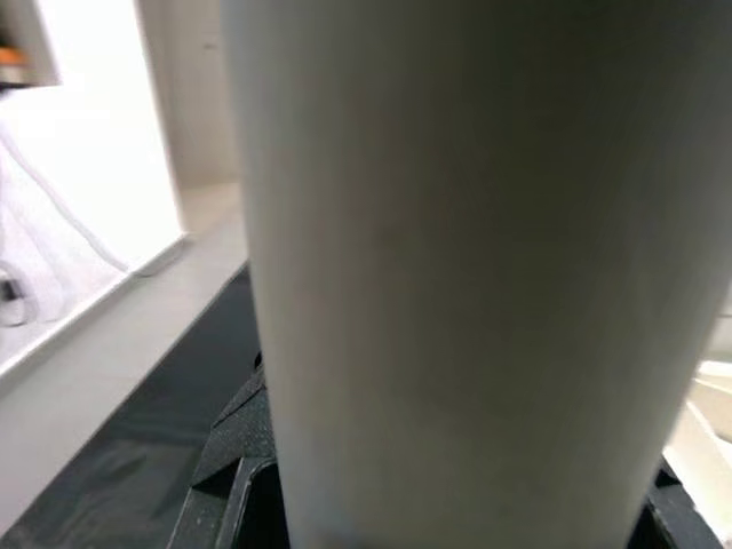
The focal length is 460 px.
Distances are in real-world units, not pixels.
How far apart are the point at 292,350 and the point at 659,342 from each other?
41 mm

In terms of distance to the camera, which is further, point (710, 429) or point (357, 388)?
point (710, 429)

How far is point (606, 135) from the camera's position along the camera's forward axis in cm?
3.9

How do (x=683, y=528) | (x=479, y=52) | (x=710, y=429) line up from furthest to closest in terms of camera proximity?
(x=710, y=429)
(x=683, y=528)
(x=479, y=52)

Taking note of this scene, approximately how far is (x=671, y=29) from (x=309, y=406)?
52 millimetres

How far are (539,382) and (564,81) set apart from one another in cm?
2.9

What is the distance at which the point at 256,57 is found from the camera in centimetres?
4.4

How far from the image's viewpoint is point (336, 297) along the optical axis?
48 millimetres

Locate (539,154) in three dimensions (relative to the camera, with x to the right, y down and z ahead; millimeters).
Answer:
(14, -10, 39)

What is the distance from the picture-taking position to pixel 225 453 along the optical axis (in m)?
0.07

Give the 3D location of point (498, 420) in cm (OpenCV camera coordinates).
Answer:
(1.4, 1.6, 5.0)

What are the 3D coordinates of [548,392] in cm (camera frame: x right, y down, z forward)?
(1.9, 1.3, 4.8)

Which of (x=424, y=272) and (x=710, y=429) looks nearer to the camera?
(x=424, y=272)

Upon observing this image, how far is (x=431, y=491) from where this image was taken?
0.06 meters

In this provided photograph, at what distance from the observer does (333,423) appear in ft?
0.18

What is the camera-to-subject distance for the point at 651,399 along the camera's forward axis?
53mm

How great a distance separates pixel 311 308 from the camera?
51 millimetres

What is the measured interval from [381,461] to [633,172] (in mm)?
41

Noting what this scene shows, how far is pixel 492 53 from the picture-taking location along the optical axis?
0.119 ft

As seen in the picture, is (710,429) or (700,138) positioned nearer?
(700,138)

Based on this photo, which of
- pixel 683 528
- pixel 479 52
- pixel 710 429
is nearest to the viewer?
pixel 479 52
